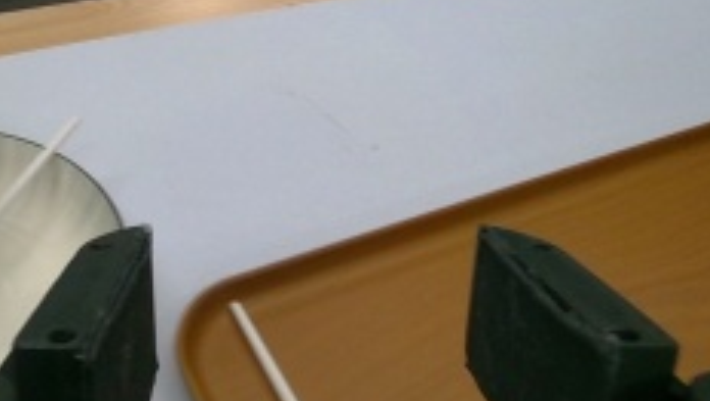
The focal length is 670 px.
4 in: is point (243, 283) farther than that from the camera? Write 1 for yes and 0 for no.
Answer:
1
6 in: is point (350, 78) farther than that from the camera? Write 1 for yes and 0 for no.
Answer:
1
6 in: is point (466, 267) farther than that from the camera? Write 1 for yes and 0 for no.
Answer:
1
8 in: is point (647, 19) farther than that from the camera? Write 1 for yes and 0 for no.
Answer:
1
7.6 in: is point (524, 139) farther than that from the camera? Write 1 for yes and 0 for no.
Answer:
1
